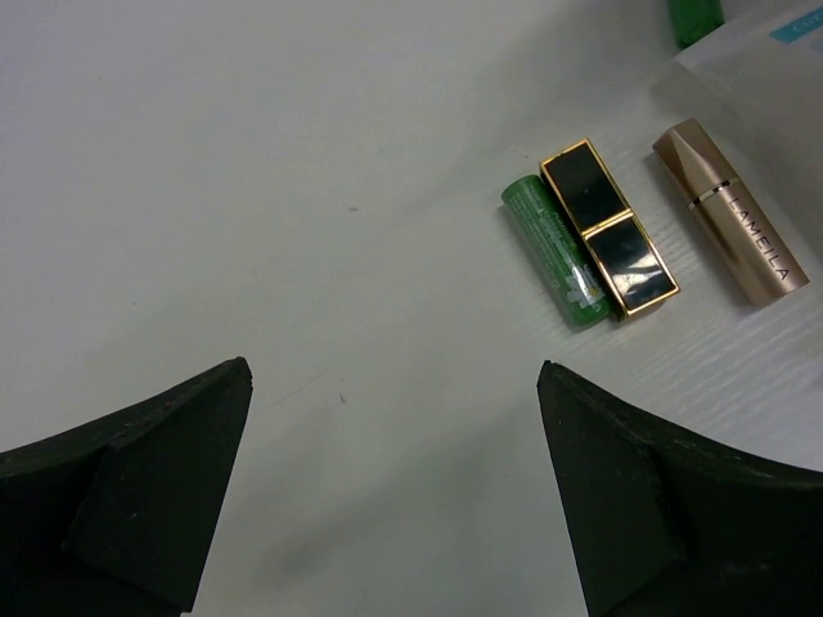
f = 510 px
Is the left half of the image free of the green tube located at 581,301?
Yes

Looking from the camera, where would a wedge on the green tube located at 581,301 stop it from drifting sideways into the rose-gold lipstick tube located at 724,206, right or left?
Right

